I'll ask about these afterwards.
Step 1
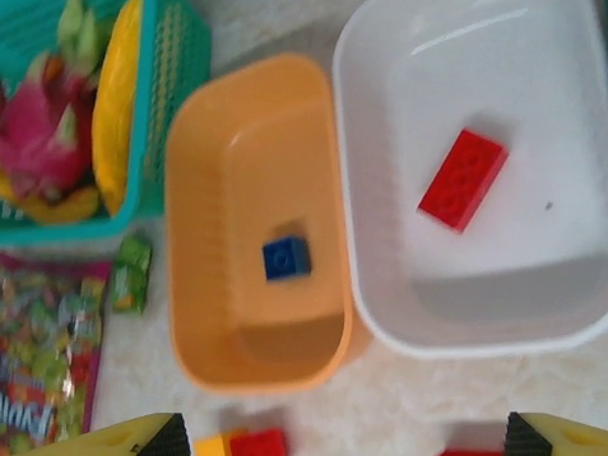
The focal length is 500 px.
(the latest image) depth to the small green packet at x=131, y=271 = 0.510 meters
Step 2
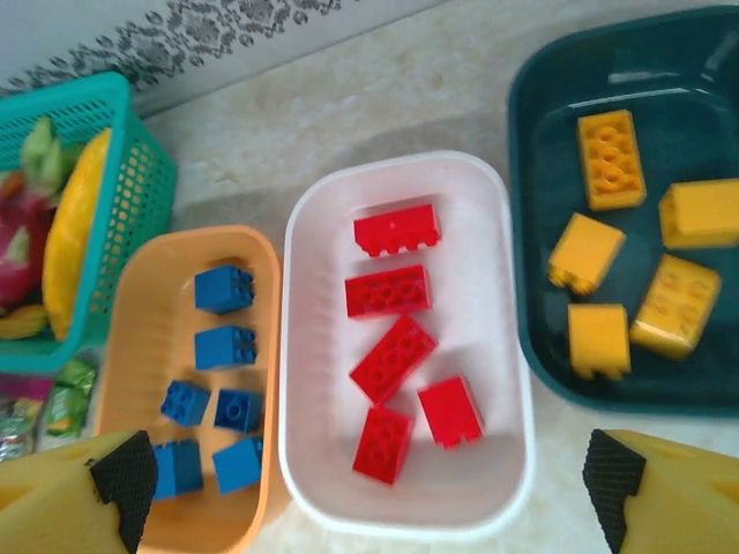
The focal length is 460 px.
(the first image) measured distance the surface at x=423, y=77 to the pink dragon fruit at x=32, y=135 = 0.379 meters
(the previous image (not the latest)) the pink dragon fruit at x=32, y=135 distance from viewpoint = 0.511 meters
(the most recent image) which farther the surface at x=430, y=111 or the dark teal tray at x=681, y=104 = the surface at x=430, y=111
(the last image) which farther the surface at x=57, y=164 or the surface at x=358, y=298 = the surface at x=57, y=164
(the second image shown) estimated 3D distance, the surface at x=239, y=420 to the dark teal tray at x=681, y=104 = 0.410 meters
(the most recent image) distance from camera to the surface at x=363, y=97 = 0.429 meters
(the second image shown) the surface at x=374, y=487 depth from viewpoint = 0.321 meters
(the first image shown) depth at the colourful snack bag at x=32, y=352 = 0.530 meters
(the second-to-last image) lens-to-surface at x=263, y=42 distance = 0.482 meters
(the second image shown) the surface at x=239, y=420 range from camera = 0.366 meters
